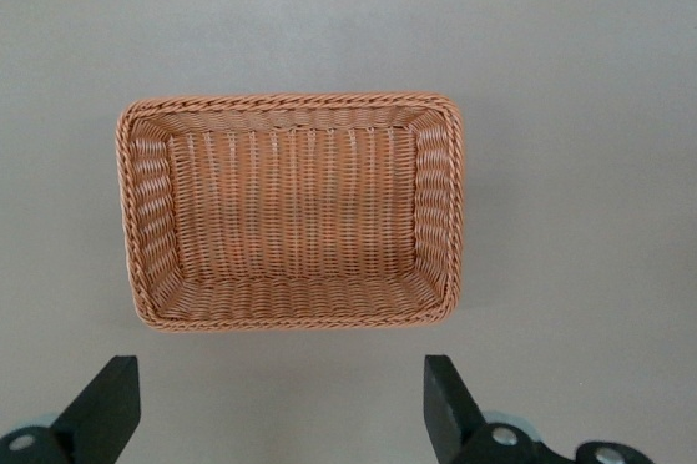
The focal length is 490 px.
[request] I'm curious how wide the brown basket @ (284, 104) is. In metres, please.
[reply] 0.241 m
[request] Looking at this picture, how long is the brown basket @ (284, 104) in metres?
[reply] 0.339 m
